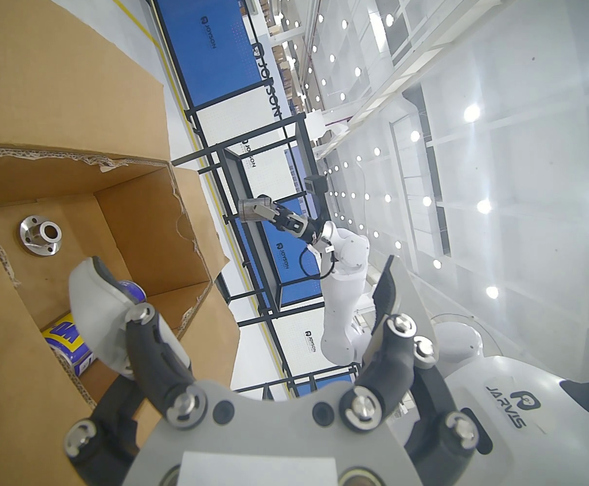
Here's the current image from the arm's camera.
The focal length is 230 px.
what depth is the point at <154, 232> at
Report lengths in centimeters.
40.4 cm.
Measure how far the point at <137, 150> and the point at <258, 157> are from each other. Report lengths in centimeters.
283.4 cm.
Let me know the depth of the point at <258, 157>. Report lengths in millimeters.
2948 mm.
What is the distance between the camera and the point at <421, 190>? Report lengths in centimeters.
504.5 cm.
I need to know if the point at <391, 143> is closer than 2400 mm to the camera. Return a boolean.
False
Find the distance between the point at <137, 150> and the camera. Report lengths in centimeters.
29.4 cm.
